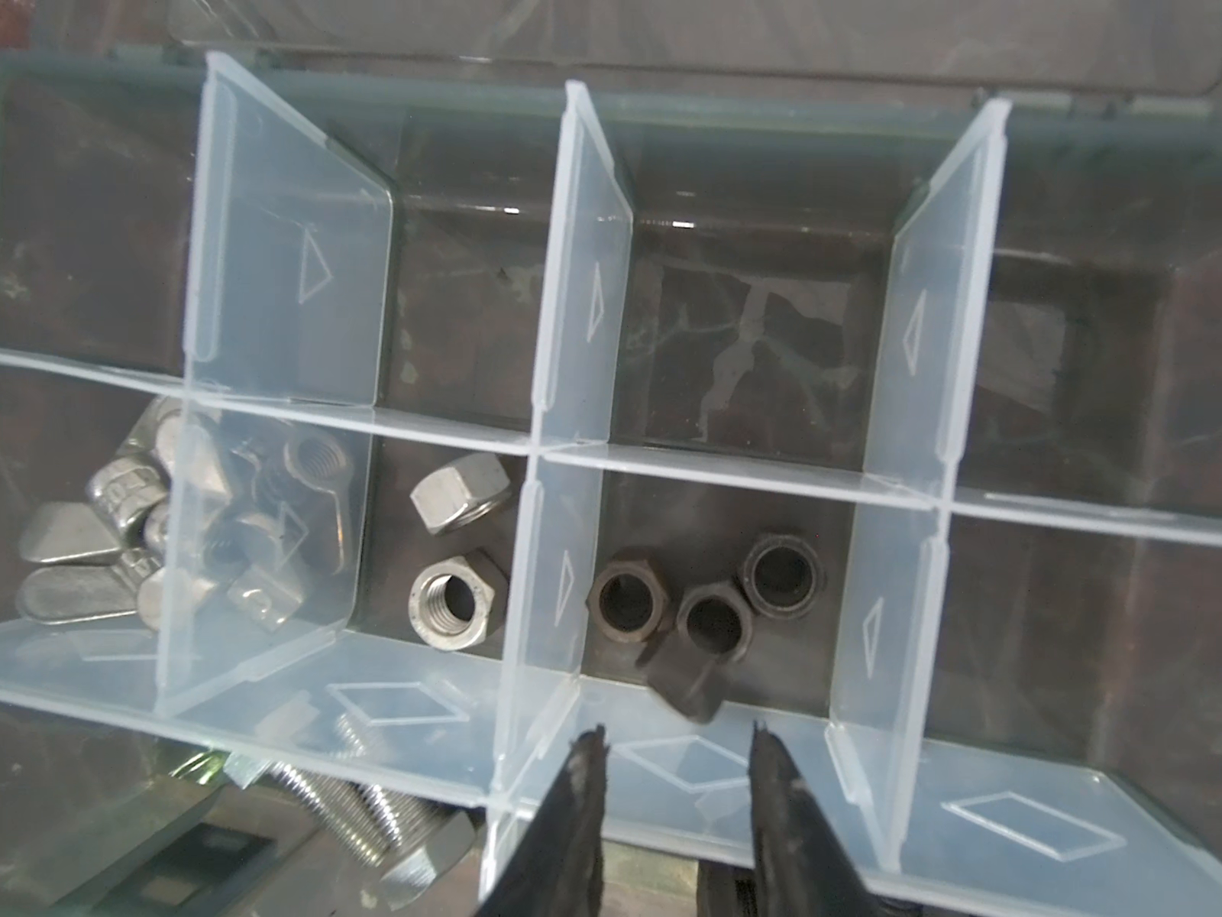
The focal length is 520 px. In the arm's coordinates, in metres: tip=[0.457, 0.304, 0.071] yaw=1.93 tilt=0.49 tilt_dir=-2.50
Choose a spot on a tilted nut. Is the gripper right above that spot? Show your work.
Tilted nut: pixel (683, 690)
Spot straight below the gripper: (688, 668)
Offset right in the picture ≈ -0.001 m
Offset up in the picture ≈ -0.006 m
Picture right, in the arm's axes = (cos(yaw), sin(yaw)) = (cos(1.93), sin(1.93)) = (-0.352, 0.936)
Picture up, in the arm's axes = (-sin(yaw), cos(yaw)) = (-0.936, -0.352)
Move = offset right × picture right + offset up × picture up = -0.001 × (-0.352, 0.936) + (-0.006) × (-0.936, -0.352) = (0.006, 0.001) m
Target = tip + move = (0.457, 0.304) + (0.006, 0.001) = (0.463, 0.305) m
Length of the move = √(0.006² + 0.001²) = 0.006 m
Lined up (within 0.02 m)? 0.006 < 0.02, so yes
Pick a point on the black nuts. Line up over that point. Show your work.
Black nuts: pixel (703, 604)
Spot straight below the gripper: (688, 668)
Offset right in the picture ≈ 0.004 m
Offset up in the picture ≈ 0.013 m
Picture right, in the arm's axes = (cos(yaw), sin(yaw)) = (cos(1.93), sin(1.93)) = (-0.352, 0.936)
Picture up, in the arm's axes = (-sin(yaw), cos(yaw)) = (-0.936, -0.352)
Move = offset right × picture right + offset up × picture up = 0.004 × (-0.352, 0.936) + 0.013 × (-0.936, -0.352) = (-0.014, -0.001) m
Target = tip + move = (0.457, 0.304) + (-0.014, -0.001) = (0.443, 0.303) m
Length of the move = √((-0.014)² + (-0.001)²) = 0.014 m
Already lined up (within 0.02 m)? 0.014 < 0.02, so yes
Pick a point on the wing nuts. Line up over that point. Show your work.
Wing nuts: pixel (116, 547)
Spot straight below the gripper: (688, 668)
Offset right in the picture ≈ -0.147 m
Offset up in the picture ≈ 0.030 m
Picture right, in the arm's axes = (cos(yaw), sin(yaw)) = (cos(1.93), sin(1.93)) = (-0.352, 0.936)
Picture up, in the arm's axes = (-sin(yaw), cos(yaw)) = (-0.936, -0.352)
Move = offset right × picture right + offset up × picture up = -0.147 × (-0.352, 0.936) + 0.030 × (-0.936, -0.352) = (0.024, -0.148) m
Target = tip + move = (0.457, 0.304) + (0.024, -0.148) = (0.481, 0.156) m
Length of the move = √(0.024² + (-0.148)²) = 0.150 m
Already lined up (within 0.02 m)? 0.150 ≥ 0.02, so no
